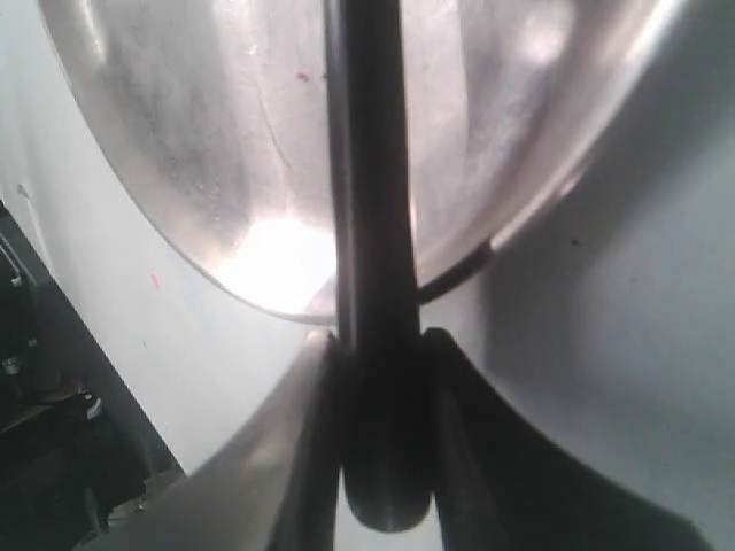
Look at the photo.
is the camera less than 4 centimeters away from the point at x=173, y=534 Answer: nope
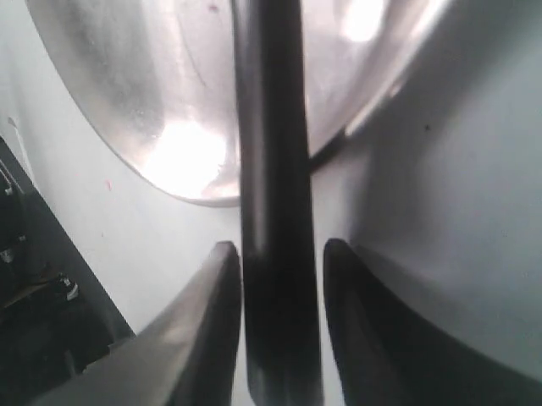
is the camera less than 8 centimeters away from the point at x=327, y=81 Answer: nope
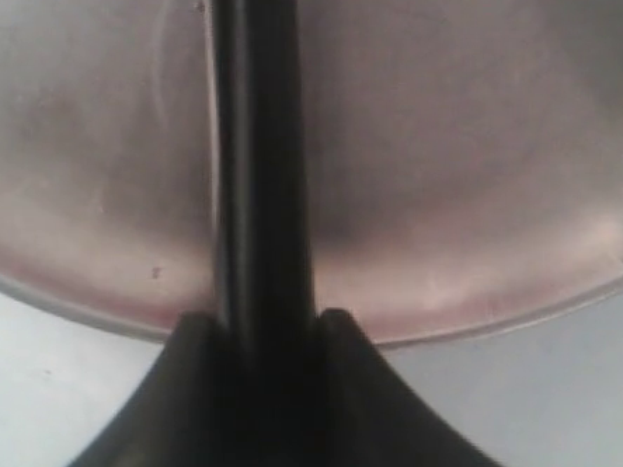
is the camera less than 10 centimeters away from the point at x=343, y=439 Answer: yep
